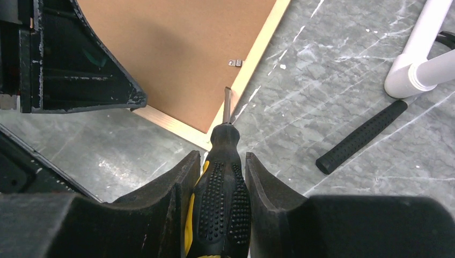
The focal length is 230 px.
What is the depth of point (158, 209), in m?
0.067
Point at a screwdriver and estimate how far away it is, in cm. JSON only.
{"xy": [218, 217], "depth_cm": 10.0}
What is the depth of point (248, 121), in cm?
27.8
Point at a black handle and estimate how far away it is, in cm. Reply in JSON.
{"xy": [373, 126], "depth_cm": 26.5}
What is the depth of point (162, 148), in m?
0.272
